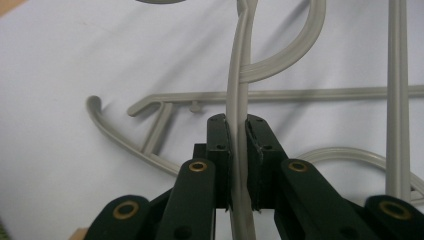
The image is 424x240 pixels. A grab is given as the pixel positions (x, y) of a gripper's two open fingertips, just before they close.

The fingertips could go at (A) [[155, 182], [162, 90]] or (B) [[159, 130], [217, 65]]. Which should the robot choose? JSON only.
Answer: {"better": "A", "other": "finger_hits_object"}

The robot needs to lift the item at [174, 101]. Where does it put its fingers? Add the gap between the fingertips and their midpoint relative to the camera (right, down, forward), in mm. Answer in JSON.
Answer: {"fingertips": [[118, 155], [177, 87]], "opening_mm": 80, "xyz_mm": [-57, -1, 197]}

